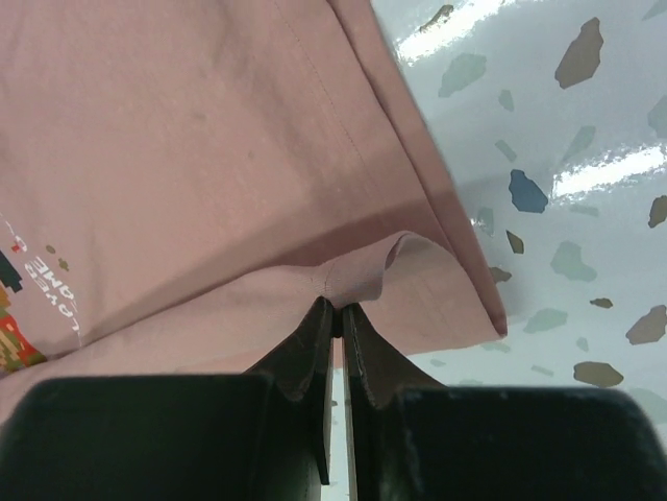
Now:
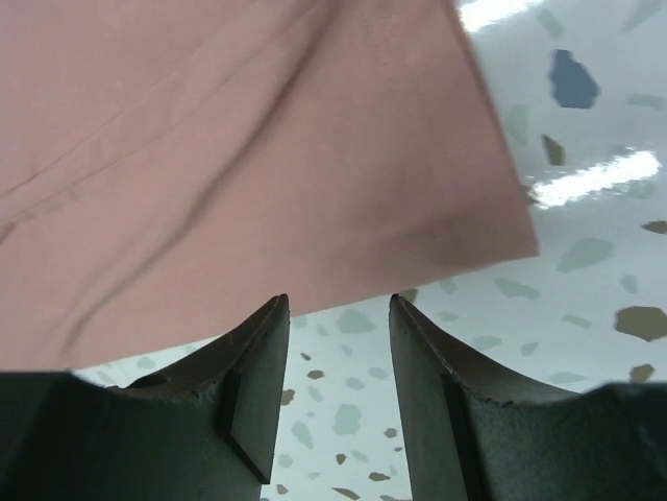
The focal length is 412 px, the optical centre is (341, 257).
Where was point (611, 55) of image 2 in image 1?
[555, 176]
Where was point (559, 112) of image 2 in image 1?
[518, 214]
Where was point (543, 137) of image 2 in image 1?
[506, 231]
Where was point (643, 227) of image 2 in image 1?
[590, 302]
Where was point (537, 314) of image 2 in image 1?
[510, 364]
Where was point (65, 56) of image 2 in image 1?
[117, 153]
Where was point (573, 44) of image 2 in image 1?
[526, 166]
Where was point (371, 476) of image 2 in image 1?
hidden
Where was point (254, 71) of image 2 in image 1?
[272, 172]
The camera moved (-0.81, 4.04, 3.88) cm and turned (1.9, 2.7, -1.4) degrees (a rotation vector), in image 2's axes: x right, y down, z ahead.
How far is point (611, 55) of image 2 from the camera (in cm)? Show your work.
In image 1: (555, 176)
Lens distortion: small
Corrected for the turn = (555, 176) rotated by (-1.9, -2.7, 1.4) degrees = (531, 197)
Disparity in y = 197 - 55 = 142 px
Pixels from centre = 197 - 257 = -60 px
Depth = (focal length × move down - pixels from centre × move ahead) / disparity = (412 × 4.04 - (-60) × 3.88) / 142 = (1664.48 - (-232.8)) / 142 = 1897.28 / 142 = 13.4 cm
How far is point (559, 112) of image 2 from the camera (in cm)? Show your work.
In image 1: (518, 214)
Lens distortion: small
Corrected for the turn = (518, 214) rotated by (-1.9, -2.7, 1.4) degrees = (496, 232)
Disparity in y = 232 - 112 = 120 px
Pixels from centre = 232 - 257 = -25 px
Depth = (focal length × move down - pixels from centre × move ahead) / disparity = (412 × 4.04 - (-25) × 3.88) / 120 = (1664.48 - (-97)) / 120 = 1761.48 / 120 = 14.7 cm
